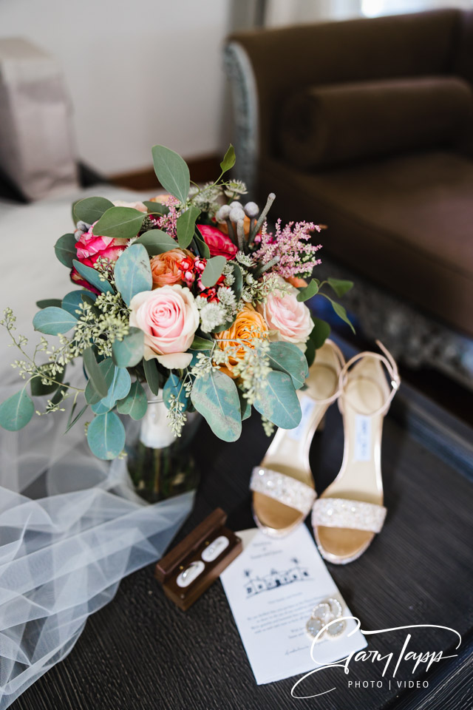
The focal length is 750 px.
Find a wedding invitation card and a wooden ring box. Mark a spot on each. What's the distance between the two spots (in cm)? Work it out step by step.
Wedding invitation card: at (284, 605), depth ≈ 70.4 cm
Wooden ring box: at (195, 555), depth ≈ 70.7 cm
Offset in the image plane ≈ 9.4 cm
Depth offset = 70.7 - 70.4 = 0.3 cm
Distance = √(offset in the image plane² + depth offset²) = √(9.4² + 0.3²) = 9.4 cm
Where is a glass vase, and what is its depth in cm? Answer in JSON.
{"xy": [160, 454], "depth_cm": 72.7}
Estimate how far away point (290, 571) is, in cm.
72.8
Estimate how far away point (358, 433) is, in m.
0.825
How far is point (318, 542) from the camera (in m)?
0.742
